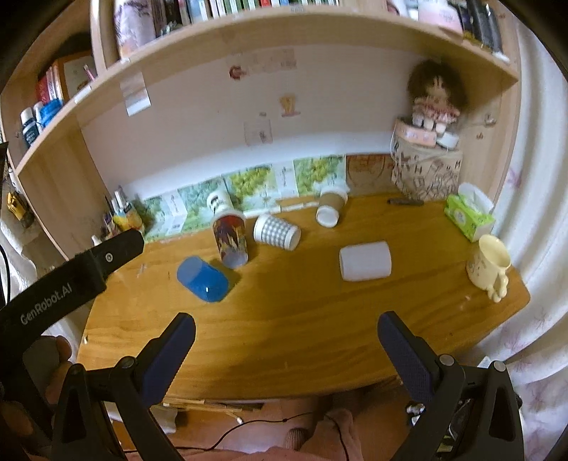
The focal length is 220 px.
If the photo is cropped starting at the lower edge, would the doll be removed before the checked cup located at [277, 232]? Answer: no
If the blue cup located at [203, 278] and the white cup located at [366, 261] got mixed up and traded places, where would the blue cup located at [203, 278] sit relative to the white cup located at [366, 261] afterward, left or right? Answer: right
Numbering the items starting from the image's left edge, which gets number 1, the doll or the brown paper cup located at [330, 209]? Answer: the brown paper cup
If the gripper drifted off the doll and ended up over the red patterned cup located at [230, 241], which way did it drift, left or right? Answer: left
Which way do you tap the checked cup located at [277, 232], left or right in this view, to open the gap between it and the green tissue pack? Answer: left
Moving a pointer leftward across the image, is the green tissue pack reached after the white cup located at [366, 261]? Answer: no
